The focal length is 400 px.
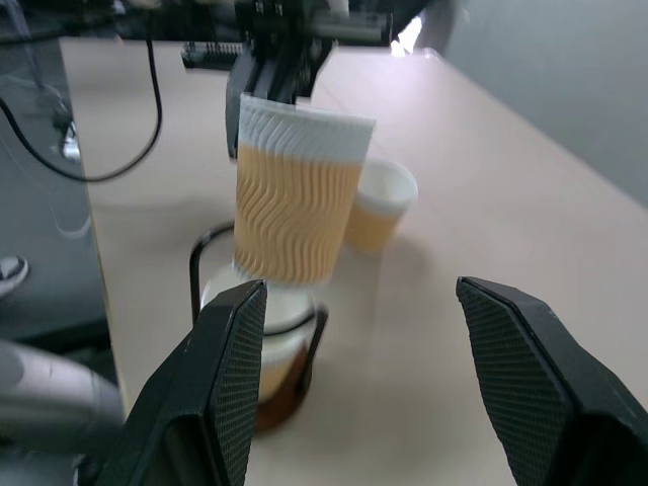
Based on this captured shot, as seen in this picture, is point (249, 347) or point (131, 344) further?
point (131, 344)

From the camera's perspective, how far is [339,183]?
190 millimetres

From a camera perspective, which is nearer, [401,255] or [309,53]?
[309,53]

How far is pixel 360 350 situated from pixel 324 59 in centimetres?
25.0

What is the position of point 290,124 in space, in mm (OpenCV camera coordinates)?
(-12, -51, 170)

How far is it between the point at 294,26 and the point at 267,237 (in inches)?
4.17

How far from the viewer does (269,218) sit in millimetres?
193

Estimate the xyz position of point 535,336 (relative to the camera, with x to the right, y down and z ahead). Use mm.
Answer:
(39, 17, 71)

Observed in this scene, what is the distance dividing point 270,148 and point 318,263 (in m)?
0.066

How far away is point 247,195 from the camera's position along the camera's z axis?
19.4 centimetres

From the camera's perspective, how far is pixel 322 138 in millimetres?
173

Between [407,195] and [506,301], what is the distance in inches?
13.34

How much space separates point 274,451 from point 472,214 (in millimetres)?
411

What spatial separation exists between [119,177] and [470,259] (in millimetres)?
426

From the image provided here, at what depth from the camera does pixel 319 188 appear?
0.611 feet

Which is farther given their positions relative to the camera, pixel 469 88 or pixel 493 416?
pixel 469 88

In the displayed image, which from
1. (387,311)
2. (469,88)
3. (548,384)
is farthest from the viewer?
(469,88)

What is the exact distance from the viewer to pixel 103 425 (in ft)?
1.554

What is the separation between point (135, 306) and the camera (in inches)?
13.87

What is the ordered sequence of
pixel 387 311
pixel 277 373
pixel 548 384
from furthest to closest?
pixel 387 311 > pixel 277 373 > pixel 548 384

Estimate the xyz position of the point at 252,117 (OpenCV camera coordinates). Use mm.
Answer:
(-28, -54, 174)

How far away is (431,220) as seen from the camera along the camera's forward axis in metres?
0.526

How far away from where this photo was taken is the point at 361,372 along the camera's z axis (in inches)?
13.82
